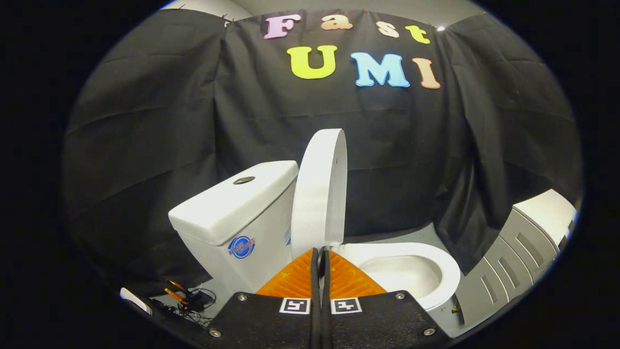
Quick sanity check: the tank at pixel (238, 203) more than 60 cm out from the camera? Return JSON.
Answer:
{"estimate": false}
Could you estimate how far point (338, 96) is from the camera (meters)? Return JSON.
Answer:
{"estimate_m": 0.980}
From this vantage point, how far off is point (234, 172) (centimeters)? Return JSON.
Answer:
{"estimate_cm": 105.5}
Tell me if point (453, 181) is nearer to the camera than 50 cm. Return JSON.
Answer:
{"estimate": false}
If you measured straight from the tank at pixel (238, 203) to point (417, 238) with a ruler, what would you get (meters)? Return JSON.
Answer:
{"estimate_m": 1.216}
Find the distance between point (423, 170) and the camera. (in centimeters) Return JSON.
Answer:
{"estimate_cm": 102.8}
